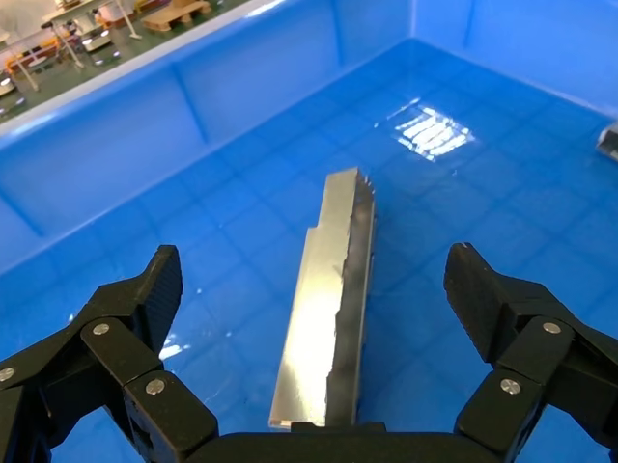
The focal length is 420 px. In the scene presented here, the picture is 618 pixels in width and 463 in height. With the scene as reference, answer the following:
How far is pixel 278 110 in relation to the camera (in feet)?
1.021

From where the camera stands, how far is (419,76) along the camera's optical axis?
31.5cm

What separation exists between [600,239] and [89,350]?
22.4cm

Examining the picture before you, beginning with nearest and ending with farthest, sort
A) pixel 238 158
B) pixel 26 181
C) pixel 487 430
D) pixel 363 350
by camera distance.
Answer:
pixel 487 430 → pixel 363 350 → pixel 26 181 → pixel 238 158

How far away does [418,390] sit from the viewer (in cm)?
17.8

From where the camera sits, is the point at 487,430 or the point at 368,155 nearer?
the point at 487,430

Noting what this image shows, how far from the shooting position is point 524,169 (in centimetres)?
24.4

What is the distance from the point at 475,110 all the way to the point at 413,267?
5.18 inches

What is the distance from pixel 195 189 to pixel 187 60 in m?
0.080

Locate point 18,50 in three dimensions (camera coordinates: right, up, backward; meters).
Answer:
(-2.850, 1.781, -3.967)

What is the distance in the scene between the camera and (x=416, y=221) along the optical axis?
23.3 centimetres

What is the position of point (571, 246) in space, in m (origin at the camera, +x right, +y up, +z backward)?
(0.127, -0.007, -0.209)

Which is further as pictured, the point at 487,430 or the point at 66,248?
the point at 66,248

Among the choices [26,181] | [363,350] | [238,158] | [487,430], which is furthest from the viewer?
[238,158]

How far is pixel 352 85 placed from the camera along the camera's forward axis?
320mm

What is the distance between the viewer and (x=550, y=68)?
278mm

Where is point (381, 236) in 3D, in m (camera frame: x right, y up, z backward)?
(0.039, -0.003, -0.230)

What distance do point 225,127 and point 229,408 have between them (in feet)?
0.620

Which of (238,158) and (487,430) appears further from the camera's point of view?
(238,158)

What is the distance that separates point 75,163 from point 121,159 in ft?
0.087

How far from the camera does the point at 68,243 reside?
0.863ft

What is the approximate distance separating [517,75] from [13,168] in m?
0.325

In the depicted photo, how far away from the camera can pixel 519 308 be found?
4.66 inches
